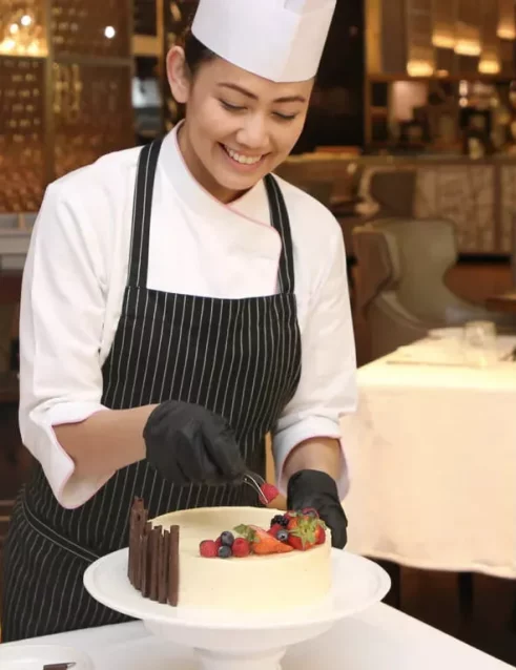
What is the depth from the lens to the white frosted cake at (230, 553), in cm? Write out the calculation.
Opposite edges: (128, 551), (329, 565)
Real size parallel to the image plane ≈ 20.7 cm
Size in the image = √((329 - 128)² + (565 - 551)²) = 201 px
Focal length ≈ 1740 px
Distance = focal length · real size / size in the image = 1740 · 20.7 / 201 = 179.2 cm
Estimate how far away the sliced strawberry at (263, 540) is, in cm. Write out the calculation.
Opposite edges: (234, 527), (289, 552)
Real size parallel to the image plane ≈ 6.3 cm
Size in the image = √((289 - 234)² + (552 - 527)²) = 60 px
Distance = focal length · real size / size in the image = 1740 · 6.3 / 60 = 182.7 cm
